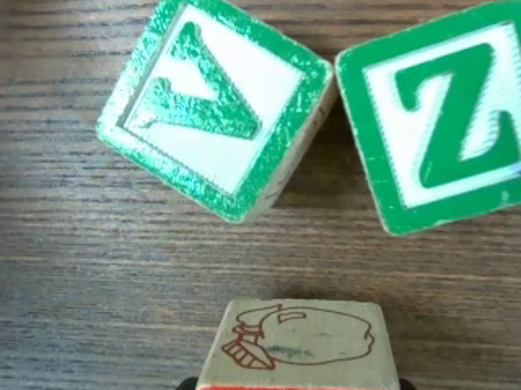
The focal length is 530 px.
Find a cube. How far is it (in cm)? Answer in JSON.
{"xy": [450, 90], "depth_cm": 8.0}
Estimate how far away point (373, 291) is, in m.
0.116
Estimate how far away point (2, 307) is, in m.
0.127
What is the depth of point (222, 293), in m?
0.120
